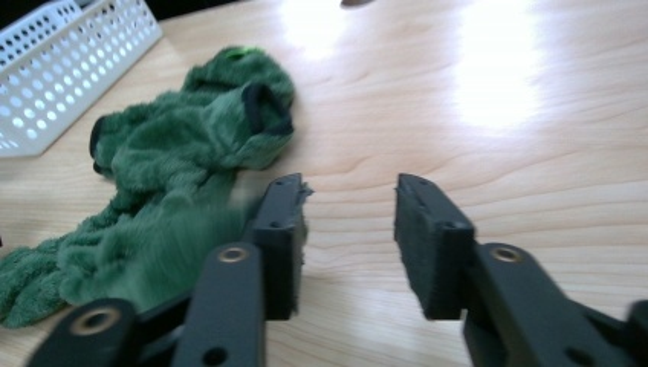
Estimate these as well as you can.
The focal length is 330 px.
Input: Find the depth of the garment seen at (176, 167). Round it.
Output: ~0.22 m
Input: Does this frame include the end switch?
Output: nope
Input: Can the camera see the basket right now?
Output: yep
